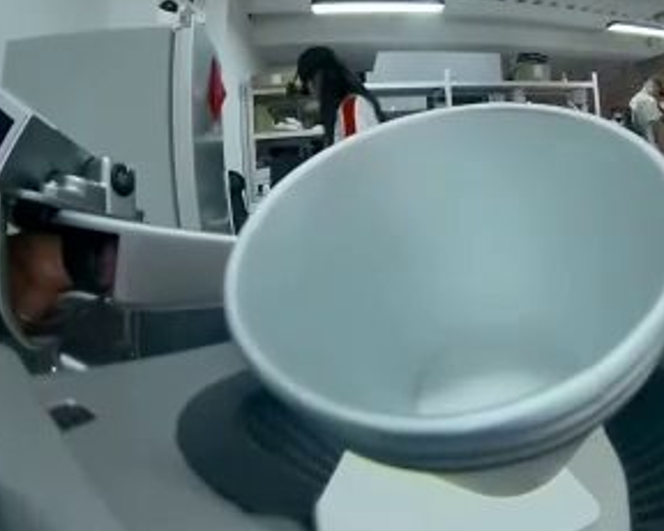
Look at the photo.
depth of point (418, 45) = 349 centimeters
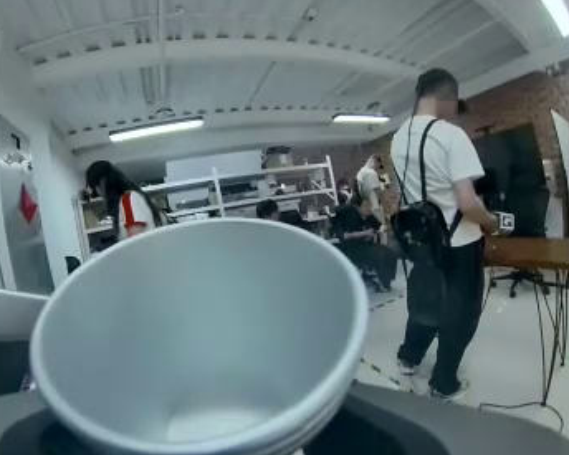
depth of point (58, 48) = 135 centimeters
